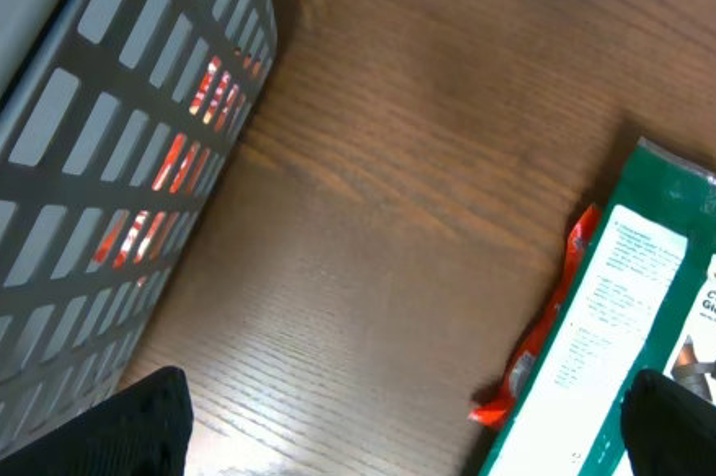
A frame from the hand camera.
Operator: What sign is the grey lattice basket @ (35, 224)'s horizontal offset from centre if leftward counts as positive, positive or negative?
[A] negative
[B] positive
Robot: [B] positive
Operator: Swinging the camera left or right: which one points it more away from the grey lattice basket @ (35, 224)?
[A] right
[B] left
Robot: [A] right
